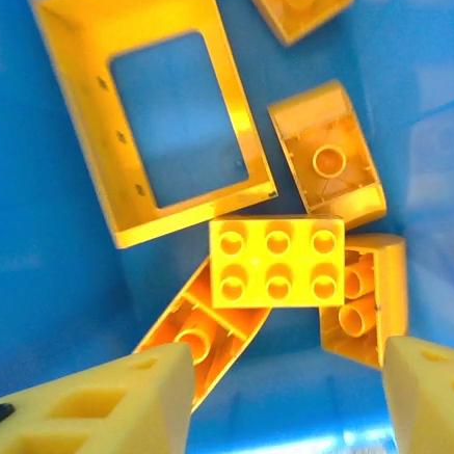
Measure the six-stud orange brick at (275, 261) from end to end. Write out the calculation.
Physical span: about 4.8 cm
Edge pixels: (209, 263), (344, 260)
Apparent span = sqrt((344 - 209)^2 + (263 - 260)^2) = 135 px
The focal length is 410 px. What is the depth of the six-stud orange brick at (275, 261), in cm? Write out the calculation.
Distance = focal length * physical span / apparent span = 410 * 4.8 / 135 = 14.6 cm
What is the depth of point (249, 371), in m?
0.188
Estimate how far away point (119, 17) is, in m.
0.167
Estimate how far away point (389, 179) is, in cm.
17.0
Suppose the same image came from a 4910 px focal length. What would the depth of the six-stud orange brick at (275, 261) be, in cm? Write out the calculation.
Distance = focal length * physical span / apparent span = 4910 * 4.8 / 135 = 174.6 cm
